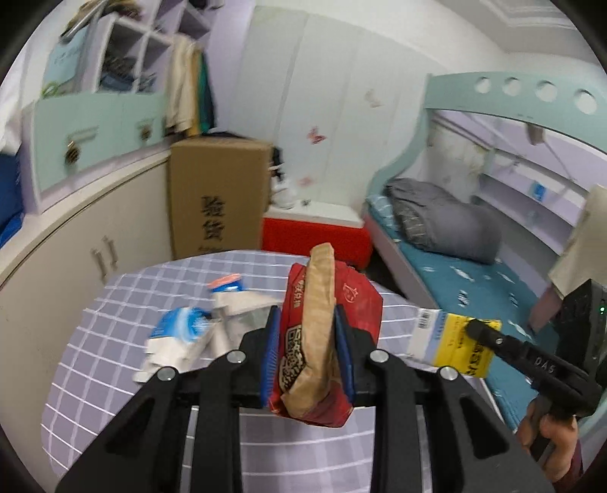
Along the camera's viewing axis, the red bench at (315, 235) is 1.510 meters out.
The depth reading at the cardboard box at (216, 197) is 0.944 meters.
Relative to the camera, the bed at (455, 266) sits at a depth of 1.221 meters.
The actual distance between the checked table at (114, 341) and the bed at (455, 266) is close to 1.547 meters.
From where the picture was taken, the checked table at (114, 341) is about 0.208 meters away.
